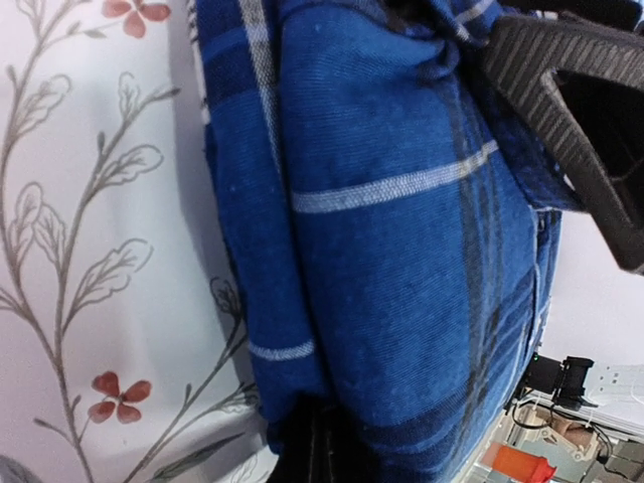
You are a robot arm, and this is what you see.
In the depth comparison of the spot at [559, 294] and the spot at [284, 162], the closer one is the spot at [284, 162].
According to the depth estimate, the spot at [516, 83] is 6.1 cm from the camera.
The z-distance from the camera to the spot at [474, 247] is 6.5 cm.
